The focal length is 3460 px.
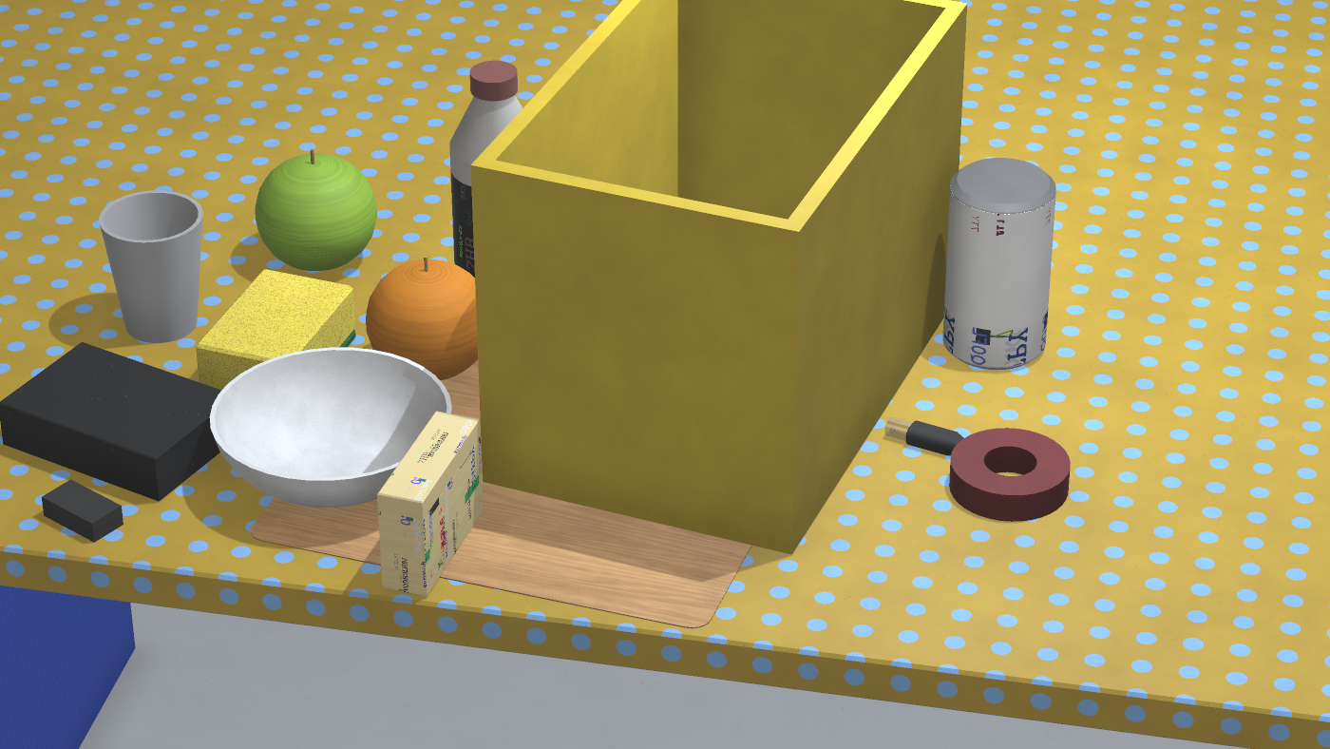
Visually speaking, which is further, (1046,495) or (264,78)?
(264,78)

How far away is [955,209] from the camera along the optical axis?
215.9 cm

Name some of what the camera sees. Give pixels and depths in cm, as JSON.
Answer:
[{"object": "box", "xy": [113, 420], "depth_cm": 210.0}, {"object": "block", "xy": [82, 510], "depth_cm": 205.2}]

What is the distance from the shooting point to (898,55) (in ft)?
7.13

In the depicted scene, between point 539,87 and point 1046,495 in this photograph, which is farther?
point 539,87

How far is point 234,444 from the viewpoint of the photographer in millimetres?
2093

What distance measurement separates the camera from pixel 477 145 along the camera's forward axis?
7.167ft

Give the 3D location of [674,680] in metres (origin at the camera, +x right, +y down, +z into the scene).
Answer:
(0.009, 0.288, 3.271)

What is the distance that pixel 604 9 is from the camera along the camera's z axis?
262.9 centimetres

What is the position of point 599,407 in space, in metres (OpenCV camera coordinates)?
(-0.038, 0.019, 2.034)

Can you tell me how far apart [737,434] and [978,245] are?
9.55 inches

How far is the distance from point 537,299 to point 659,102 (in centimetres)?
26.0

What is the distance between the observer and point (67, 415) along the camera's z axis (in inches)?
82.85

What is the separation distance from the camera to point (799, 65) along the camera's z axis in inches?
86.85

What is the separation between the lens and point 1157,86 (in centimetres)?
252.2

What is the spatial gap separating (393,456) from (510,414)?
9.3 centimetres

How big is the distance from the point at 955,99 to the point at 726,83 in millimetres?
158

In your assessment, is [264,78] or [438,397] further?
[264,78]
